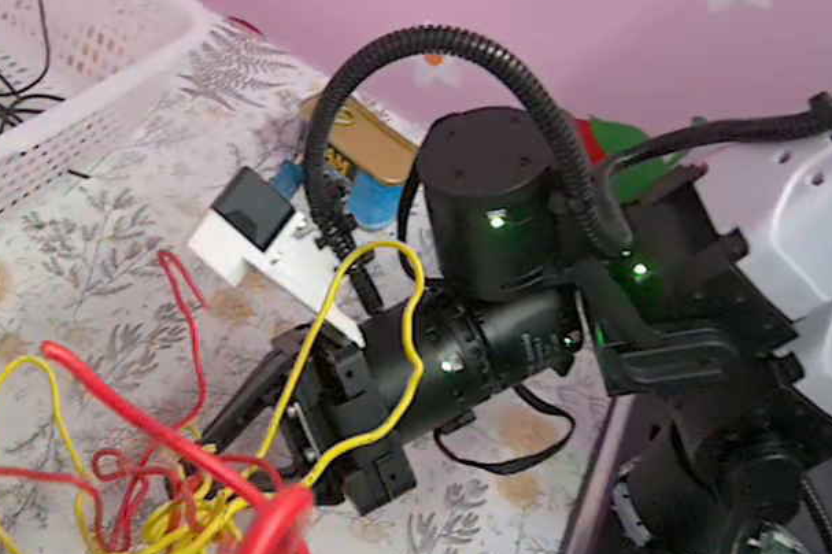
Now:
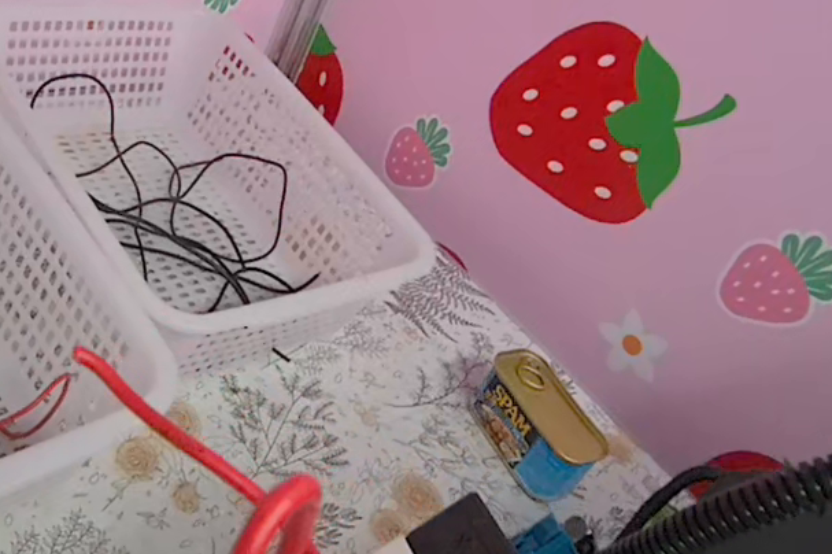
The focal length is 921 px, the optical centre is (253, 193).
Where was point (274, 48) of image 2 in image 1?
out of view
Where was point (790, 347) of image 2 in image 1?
[574, 7]
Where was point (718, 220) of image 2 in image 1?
out of view
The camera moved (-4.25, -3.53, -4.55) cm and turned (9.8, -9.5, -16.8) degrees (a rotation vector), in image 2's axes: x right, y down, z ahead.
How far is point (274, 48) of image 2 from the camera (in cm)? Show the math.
Match in image 1: out of view, so can't triangulate
Depth ≈ 108.9 cm
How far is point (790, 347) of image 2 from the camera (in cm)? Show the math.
Match in image 1: (574, 7)
Lens distortion: small, but non-square pixels can throw off triangulation
Depth ≈ 74.7 cm
